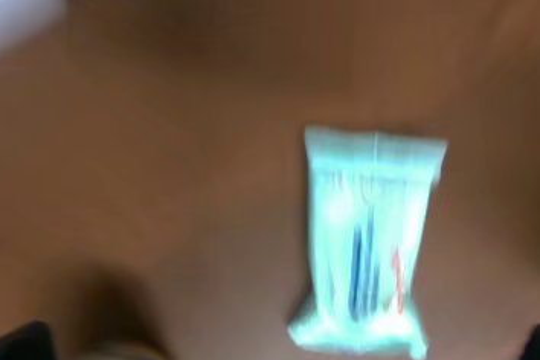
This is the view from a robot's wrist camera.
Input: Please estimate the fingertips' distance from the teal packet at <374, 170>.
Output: I'd put it at 21.8 cm.
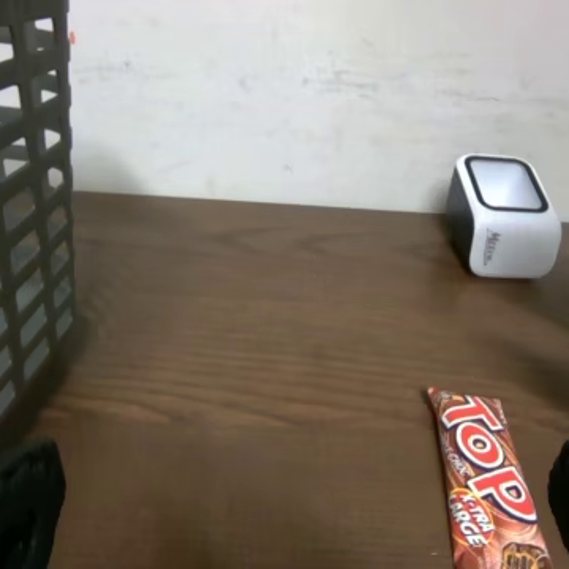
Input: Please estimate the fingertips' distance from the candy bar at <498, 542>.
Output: I'd put it at 20.4 cm.
